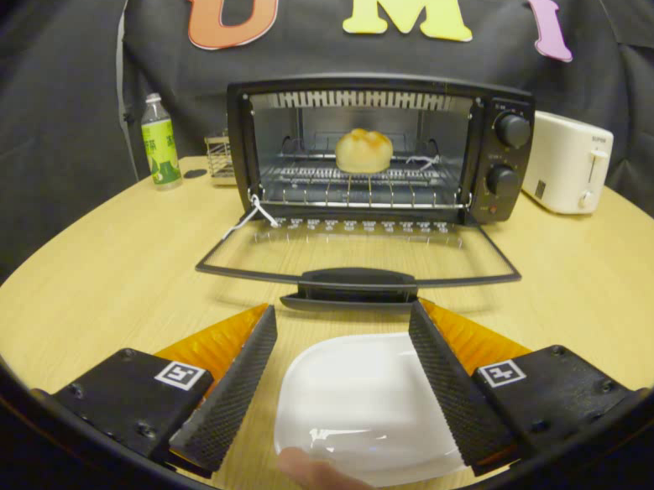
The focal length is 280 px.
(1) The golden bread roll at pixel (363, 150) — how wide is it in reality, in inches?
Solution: About 2.4 inches.
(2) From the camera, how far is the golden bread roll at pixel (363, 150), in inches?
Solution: I'd say 11.0 inches.
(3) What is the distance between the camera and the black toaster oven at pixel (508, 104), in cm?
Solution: It's about 22.7 centimetres away.
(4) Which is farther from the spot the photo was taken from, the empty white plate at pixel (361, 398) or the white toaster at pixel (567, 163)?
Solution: It's the white toaster.
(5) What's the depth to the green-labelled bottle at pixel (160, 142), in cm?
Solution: The depth is 40.4 centimetres.
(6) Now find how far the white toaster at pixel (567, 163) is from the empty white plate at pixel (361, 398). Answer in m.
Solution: I get 0.415 metres.
